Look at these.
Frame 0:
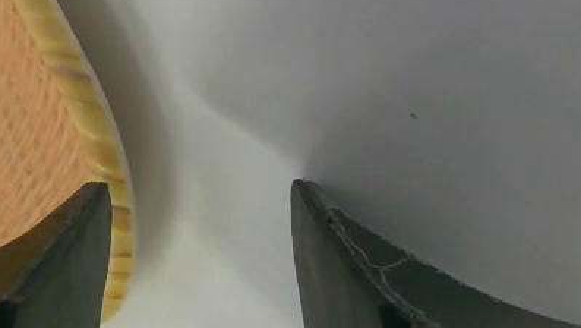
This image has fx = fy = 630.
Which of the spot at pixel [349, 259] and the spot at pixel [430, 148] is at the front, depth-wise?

The spot at pixel [349, 259]

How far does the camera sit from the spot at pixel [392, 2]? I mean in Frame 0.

125 millimetres

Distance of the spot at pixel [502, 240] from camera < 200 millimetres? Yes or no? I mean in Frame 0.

Yes

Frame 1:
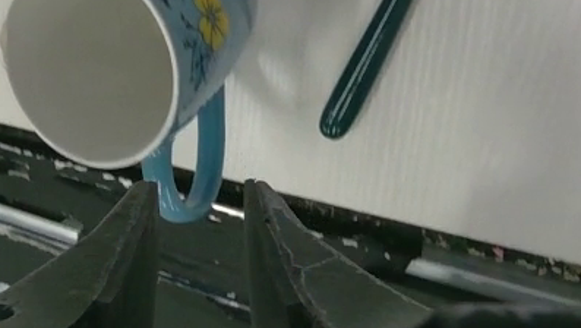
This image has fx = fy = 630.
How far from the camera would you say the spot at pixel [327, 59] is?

306 millimetres

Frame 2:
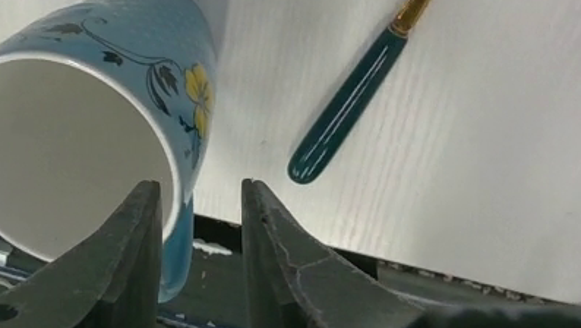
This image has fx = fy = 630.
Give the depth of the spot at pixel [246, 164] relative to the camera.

308 millimetres

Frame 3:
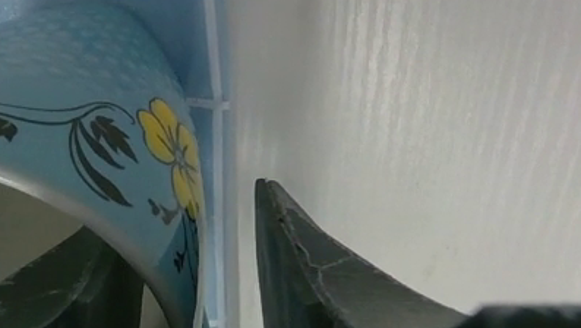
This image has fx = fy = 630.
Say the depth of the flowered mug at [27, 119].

102 millimetres

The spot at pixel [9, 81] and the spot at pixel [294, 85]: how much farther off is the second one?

87 millimetres

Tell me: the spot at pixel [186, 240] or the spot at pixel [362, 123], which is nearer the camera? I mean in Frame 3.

The spot at pixel [186, 240]

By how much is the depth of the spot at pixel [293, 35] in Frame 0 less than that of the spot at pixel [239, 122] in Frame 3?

59 millimetres

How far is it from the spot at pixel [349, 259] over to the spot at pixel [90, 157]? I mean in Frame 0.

94 millimetres

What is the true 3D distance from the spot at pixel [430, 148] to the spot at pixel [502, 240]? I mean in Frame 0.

22 millimetres

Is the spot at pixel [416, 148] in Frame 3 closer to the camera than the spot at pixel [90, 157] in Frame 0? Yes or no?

No

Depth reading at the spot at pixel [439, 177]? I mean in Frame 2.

298 millimetres

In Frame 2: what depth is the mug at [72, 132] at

235 millimetres

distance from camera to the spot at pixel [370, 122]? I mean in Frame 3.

204 millimetres

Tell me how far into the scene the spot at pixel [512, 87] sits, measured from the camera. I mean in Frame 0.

116 millimetres

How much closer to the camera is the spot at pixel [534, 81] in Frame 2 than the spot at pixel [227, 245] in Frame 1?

101 millimetres

